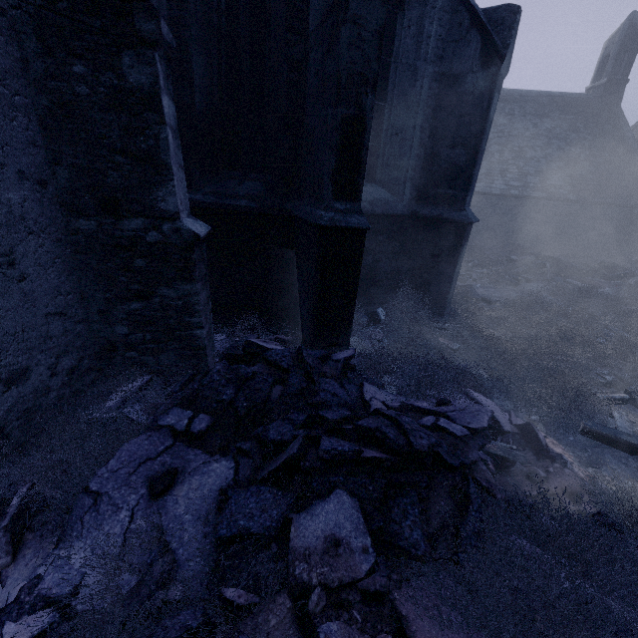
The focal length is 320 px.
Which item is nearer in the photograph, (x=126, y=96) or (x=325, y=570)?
(x=325, y=570)

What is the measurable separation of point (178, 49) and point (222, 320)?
4.12 meters

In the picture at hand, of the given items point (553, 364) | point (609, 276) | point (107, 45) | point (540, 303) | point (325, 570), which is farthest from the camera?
point (609, 276)

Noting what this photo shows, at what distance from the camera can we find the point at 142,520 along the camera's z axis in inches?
97.2

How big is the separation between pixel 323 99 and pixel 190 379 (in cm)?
388

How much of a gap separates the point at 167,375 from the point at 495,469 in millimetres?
4049

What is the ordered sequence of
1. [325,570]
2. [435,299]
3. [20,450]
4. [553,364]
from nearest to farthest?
[325,570]
[20,450]
[553,364]
[435,299]

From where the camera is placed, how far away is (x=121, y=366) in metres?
4.02

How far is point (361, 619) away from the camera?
2.01 metres

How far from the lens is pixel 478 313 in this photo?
23.9 ft

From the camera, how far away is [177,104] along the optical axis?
4965mm

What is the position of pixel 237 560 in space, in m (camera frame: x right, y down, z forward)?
(-0.58, 1.74, 2.29)

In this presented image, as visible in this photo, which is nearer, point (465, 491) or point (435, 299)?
point (465, 491)

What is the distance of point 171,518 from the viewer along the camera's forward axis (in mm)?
2443

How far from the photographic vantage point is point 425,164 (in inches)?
245

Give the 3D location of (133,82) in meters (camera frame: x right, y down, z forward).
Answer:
(-1.69, -2.16, 2.91)

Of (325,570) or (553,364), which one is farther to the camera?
(553,364)

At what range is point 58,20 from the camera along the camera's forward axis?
2.63 meters

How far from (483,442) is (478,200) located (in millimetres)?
17952

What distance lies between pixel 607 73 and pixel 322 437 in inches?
1148

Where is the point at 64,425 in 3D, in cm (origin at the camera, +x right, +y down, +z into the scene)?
(-263, 110, 330)

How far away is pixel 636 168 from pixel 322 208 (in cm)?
2325

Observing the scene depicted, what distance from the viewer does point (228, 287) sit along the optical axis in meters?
5.56
